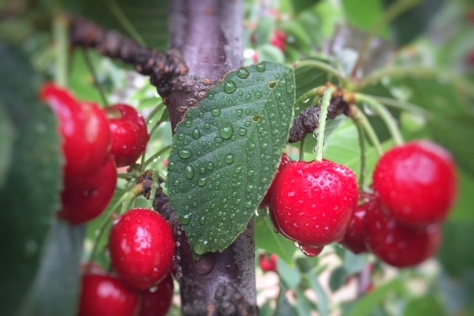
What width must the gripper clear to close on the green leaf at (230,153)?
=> Close to 2.9 cm.
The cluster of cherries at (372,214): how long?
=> That's around 5.1 cm.
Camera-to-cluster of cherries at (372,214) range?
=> Roughly 20.1 cm.
